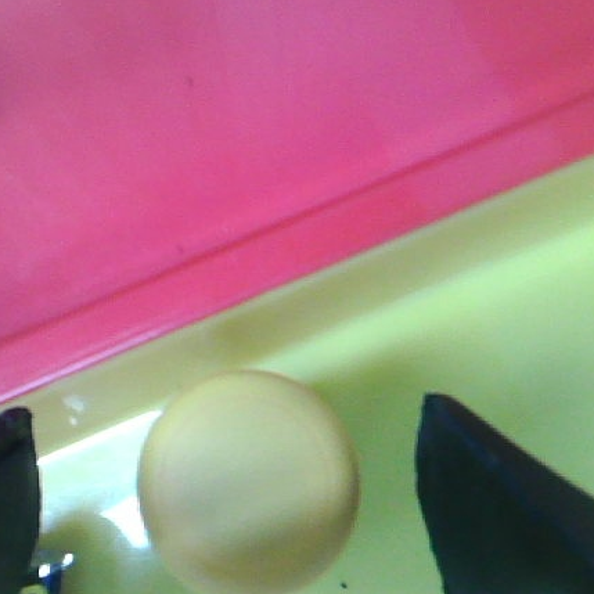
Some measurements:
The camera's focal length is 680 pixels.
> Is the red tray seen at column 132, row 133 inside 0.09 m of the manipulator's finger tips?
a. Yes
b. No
b.
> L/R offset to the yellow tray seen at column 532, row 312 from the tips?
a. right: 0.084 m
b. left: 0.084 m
a.
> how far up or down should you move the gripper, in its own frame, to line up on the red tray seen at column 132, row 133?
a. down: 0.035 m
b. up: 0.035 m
b.
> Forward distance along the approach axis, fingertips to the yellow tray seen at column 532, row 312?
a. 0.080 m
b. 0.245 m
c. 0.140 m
a.
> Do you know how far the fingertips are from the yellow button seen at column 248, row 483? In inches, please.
0.2 in
